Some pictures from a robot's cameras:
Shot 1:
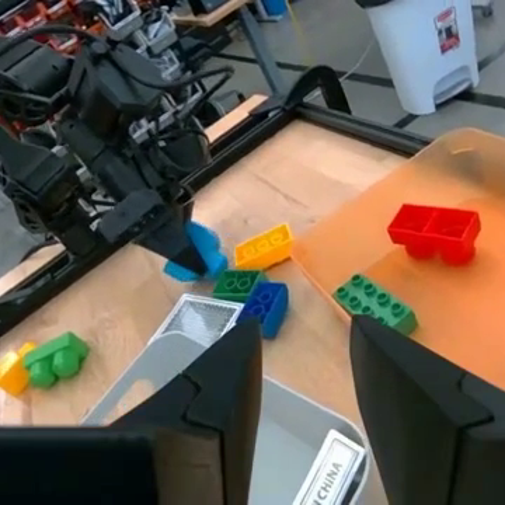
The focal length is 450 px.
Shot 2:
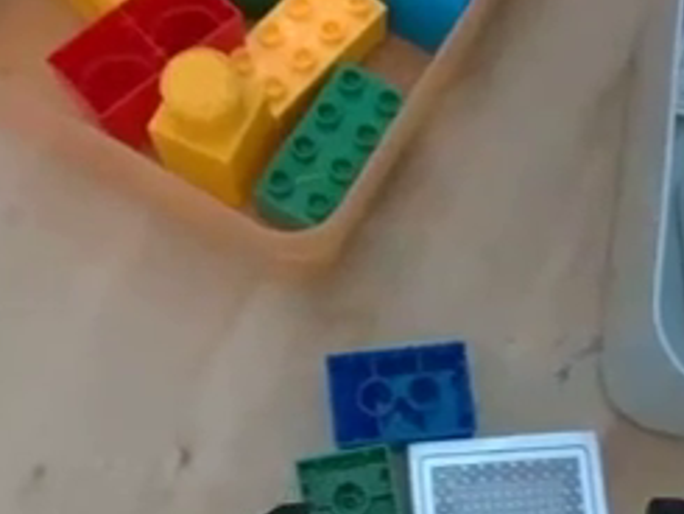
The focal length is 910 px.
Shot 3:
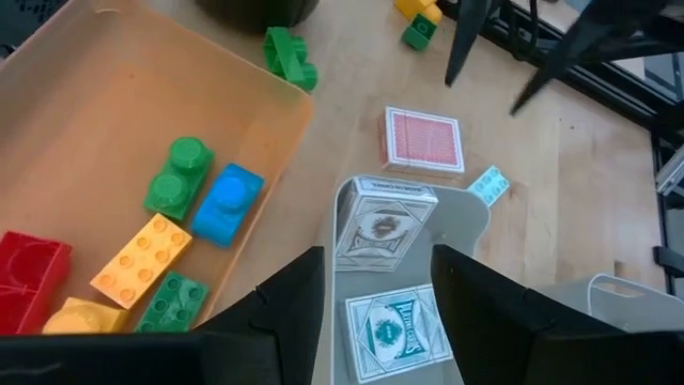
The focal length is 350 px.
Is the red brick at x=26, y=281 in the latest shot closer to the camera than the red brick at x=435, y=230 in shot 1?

Yes

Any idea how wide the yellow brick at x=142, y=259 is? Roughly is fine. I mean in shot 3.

33 mm

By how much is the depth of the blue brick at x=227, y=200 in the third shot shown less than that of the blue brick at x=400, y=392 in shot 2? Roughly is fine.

65 mm

